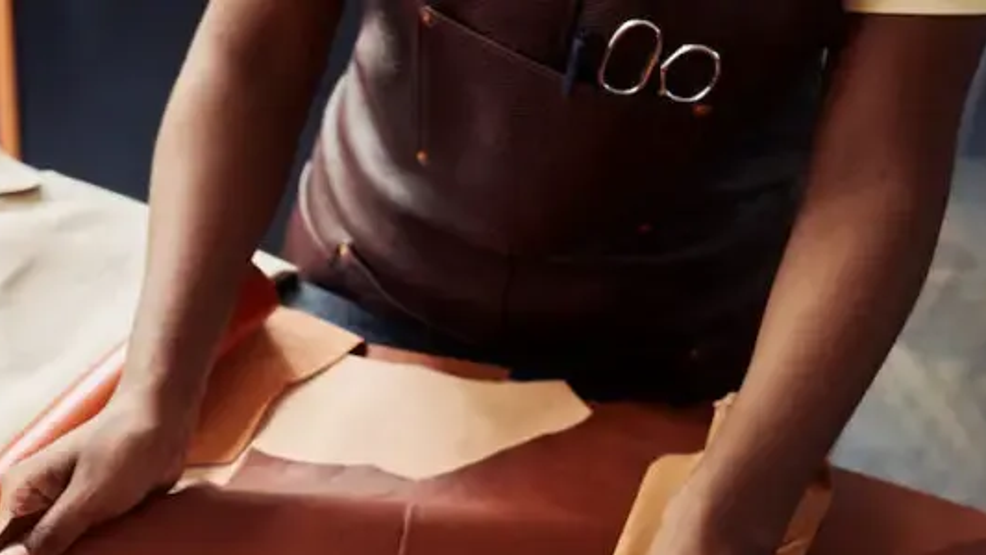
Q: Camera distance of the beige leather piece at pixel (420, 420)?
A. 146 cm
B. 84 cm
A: A
